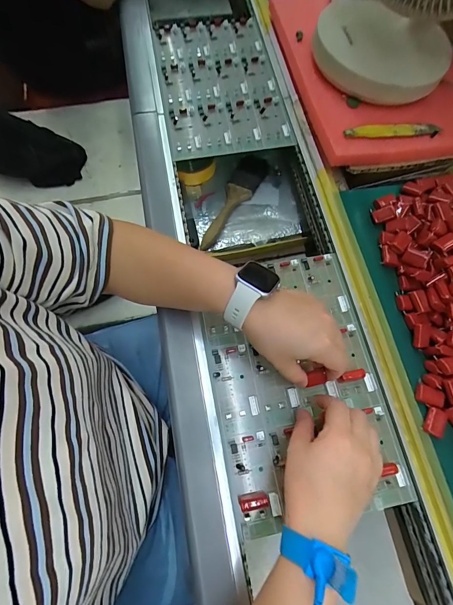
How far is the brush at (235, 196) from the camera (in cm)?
54.7
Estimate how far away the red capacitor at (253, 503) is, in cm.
32.6
